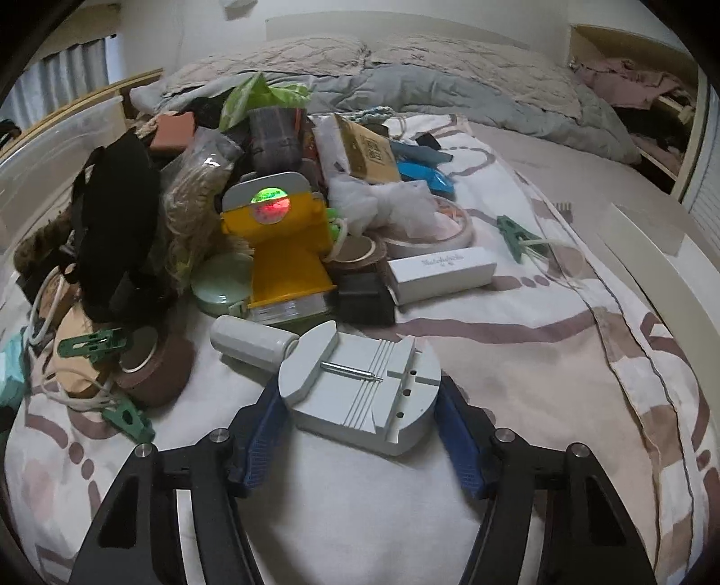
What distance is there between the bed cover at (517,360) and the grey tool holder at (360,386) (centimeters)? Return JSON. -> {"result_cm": 7.6}
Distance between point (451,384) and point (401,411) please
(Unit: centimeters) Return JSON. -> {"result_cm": 2.2}
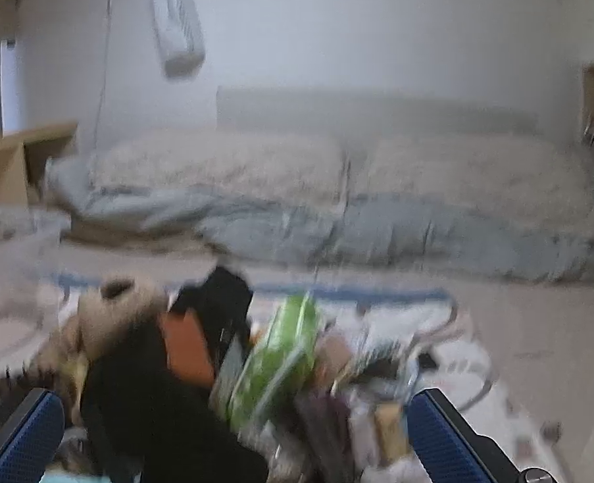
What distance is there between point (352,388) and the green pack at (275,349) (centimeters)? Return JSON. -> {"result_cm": 12.8}
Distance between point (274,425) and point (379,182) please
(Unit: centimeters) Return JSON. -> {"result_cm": 78.2}
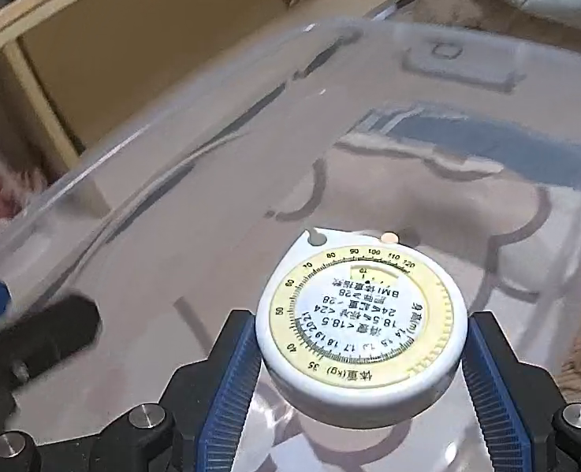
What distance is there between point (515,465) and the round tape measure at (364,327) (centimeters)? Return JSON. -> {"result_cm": 4.8}
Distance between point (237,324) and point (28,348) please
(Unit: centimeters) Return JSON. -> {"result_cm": 6.4}
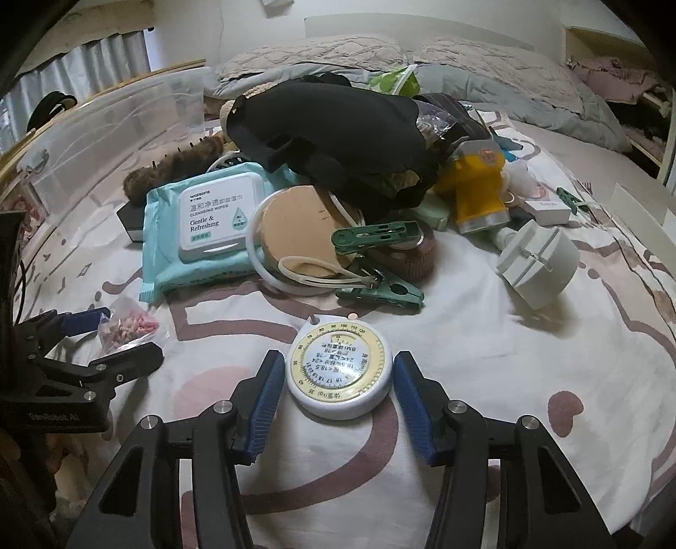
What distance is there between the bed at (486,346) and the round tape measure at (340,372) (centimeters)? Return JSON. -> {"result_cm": 8.0}
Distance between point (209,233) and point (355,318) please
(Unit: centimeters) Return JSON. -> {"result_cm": 11.6}
